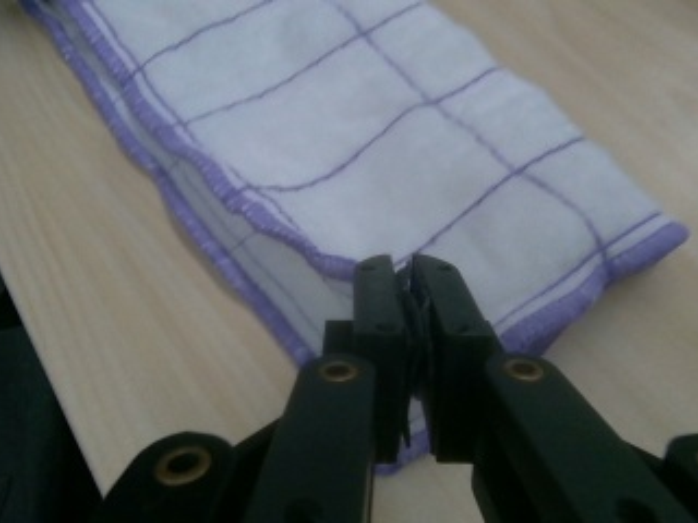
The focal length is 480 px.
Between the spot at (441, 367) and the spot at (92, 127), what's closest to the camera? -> The spot at (441, 367) is the nearer one.
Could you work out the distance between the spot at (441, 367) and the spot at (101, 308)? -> Approximately 12.5 centimeters.
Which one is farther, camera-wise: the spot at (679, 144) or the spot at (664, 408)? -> The spot at (679, 144) lies farther out.
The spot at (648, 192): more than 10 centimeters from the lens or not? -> Yes
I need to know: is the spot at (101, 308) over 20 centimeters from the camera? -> No
